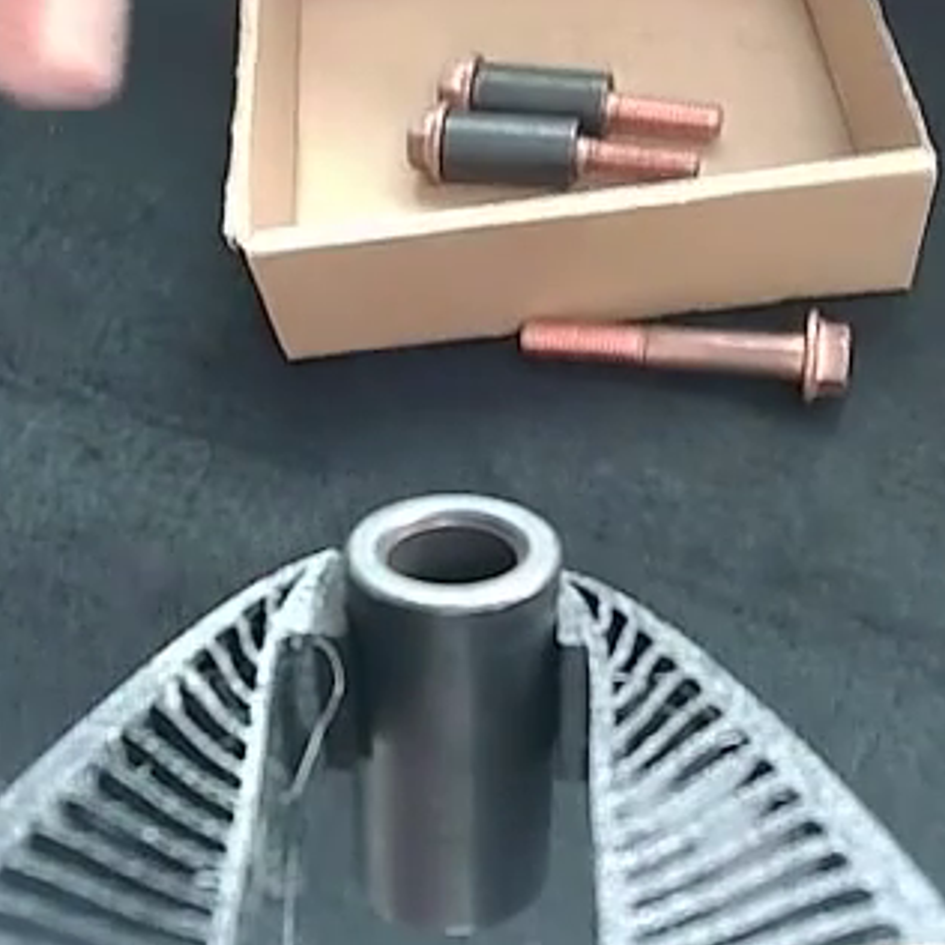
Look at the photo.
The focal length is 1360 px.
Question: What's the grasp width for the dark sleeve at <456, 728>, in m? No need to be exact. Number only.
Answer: 0.02

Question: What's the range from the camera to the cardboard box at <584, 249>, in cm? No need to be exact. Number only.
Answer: 30

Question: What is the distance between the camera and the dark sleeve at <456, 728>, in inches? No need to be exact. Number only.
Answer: 5

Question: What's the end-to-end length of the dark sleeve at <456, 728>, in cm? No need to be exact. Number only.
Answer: 4

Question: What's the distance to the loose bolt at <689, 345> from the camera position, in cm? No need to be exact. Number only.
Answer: 31

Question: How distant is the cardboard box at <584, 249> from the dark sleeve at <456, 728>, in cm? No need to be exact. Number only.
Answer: 20

